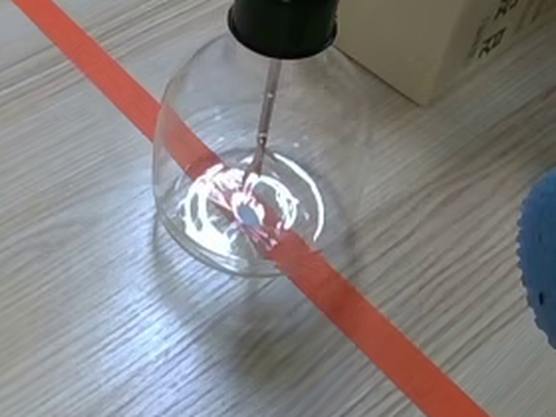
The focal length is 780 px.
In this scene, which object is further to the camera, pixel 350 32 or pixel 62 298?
pixel 350 32

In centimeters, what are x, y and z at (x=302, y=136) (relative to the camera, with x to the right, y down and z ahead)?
(0.9, -2.9, 31.0)

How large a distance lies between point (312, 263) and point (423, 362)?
2.53 inches

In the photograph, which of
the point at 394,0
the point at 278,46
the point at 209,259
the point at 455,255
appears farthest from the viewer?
the point at 394,0

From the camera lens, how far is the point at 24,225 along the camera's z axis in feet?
1.182

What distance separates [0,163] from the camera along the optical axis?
0.381m

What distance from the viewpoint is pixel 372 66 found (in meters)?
0.443

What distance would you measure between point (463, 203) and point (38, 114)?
0.221 metres

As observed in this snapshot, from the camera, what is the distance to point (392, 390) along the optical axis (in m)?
0.333

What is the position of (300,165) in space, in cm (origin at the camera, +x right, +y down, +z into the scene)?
(0.9, -1.7, 31.9)

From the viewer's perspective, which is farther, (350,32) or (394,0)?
(350,32)

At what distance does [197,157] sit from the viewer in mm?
316

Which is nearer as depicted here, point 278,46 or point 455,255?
point 278,46

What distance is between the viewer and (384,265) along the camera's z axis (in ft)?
1.212

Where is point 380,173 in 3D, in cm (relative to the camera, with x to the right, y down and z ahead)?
(5.0, -1.8, 40.3)

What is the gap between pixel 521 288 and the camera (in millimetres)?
369

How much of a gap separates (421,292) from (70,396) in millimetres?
160

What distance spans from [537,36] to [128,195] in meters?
0.264

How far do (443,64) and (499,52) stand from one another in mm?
67

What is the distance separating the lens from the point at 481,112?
0.435 metres

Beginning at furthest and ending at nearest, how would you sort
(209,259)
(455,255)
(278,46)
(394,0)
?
1. (394,0)
2. (455,255)
3. (209,259)
4. (278,46)

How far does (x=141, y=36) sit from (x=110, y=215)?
0.129 metres

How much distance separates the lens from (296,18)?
266 mm
